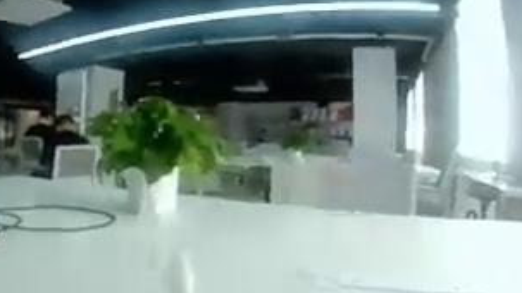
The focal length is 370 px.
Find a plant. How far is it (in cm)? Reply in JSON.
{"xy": [152, 137], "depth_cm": 87.9}
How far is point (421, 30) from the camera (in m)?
3.964
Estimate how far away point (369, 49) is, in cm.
467.3
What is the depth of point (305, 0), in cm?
346.9
